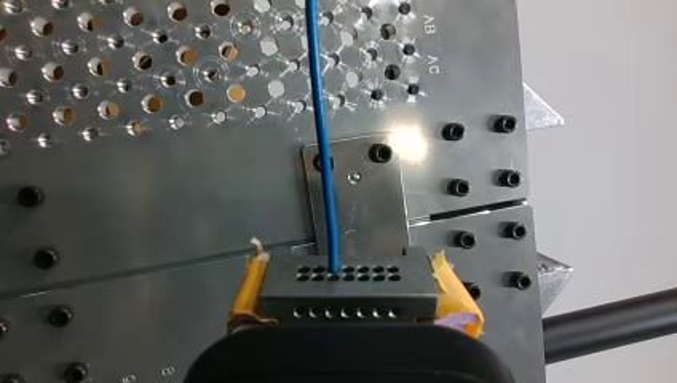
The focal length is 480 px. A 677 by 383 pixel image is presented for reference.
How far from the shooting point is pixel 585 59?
29.5 centimetres

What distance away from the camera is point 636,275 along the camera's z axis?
341mm

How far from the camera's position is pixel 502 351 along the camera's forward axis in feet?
0.928

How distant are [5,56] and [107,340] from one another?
5.60 inches

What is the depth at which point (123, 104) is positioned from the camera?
0.228 meters

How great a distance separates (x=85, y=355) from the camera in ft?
0.797

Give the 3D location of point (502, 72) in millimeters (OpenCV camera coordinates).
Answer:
(86, -71, 258)

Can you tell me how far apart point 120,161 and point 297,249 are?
9.7 cm

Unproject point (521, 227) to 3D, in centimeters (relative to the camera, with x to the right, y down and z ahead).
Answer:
(10.1, 1.3, 27.0)

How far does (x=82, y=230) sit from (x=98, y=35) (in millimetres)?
92

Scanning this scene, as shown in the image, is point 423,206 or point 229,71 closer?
point 229,71

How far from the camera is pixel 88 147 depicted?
0.751 feet

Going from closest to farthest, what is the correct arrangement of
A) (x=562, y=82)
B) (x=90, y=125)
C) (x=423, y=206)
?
(x=90, y=125) < (x=423, y=206) < (x=562, y=82)

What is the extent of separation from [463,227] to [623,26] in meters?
0.165

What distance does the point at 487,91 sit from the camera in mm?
258

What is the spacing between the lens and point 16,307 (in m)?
0.234

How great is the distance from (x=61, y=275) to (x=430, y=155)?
0.641 ft

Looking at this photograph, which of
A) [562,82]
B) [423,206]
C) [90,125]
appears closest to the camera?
[90,125]

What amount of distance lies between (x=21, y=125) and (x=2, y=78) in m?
0.022

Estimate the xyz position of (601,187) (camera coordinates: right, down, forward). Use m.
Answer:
(0.170, -0.011, 0.315)

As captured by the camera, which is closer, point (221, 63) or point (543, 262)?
point (221, 63)

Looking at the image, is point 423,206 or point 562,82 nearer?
point 423,206

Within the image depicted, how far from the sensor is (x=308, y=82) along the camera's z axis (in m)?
0.241
